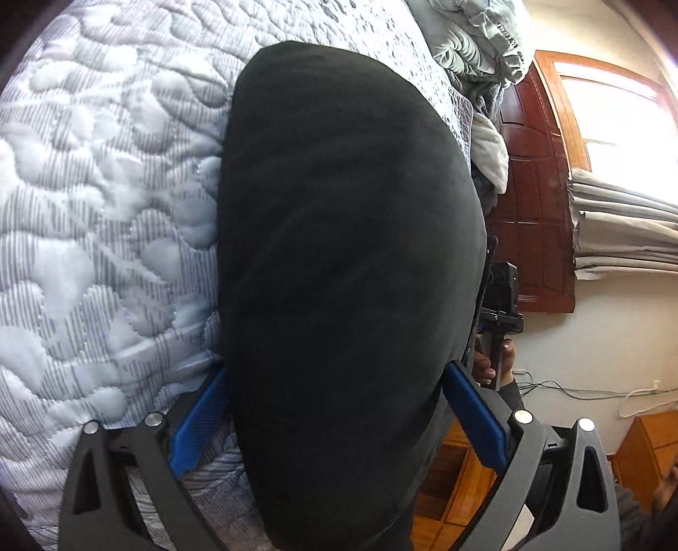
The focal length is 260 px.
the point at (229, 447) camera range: 95 mm
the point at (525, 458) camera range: 46 mm
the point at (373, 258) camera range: 75 mm
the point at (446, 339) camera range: 101 mm
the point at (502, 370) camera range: 363 mm
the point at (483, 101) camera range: 716 mm
